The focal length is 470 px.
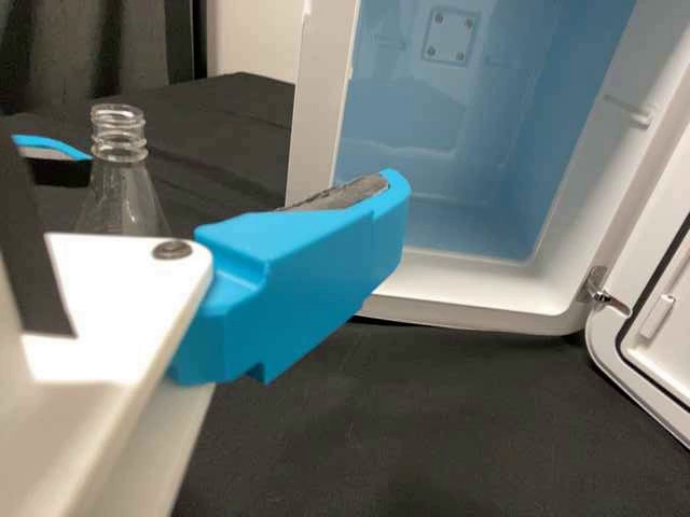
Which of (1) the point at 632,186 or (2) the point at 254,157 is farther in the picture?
(2) the point at 254,157

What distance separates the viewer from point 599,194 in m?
0.365

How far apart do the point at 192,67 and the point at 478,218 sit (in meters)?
0.788

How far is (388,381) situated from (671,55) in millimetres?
284

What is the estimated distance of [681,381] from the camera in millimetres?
329

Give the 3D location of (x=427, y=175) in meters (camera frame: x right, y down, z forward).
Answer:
(0.097, -0.096, 0.528)

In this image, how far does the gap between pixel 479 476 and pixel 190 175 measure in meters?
0.477

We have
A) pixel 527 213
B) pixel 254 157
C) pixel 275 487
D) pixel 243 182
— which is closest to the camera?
pixel 275 487

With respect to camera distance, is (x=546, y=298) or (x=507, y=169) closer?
(x=546, y=298)

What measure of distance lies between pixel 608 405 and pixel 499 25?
1.119 feet

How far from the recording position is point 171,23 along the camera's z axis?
972 mm

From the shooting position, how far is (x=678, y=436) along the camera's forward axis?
0.333m

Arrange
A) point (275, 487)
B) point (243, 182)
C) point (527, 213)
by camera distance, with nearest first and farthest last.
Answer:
point (275, 487) → point (527, 213) → point (243, 182)

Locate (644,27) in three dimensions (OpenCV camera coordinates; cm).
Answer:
(20.7, -15.9, 32.3)

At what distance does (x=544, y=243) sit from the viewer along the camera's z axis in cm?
43.6

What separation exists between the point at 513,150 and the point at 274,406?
1.196ft

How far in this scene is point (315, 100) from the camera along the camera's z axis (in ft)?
0.978

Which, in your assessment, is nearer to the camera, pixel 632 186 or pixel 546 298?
pixel 632 186

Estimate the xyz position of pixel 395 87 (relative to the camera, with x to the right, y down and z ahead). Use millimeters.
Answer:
(53, -171, 467)

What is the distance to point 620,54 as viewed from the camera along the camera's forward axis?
34.6 cm

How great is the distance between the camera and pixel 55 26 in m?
0.823

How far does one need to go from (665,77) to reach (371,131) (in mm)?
260

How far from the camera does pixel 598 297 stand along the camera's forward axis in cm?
36.6
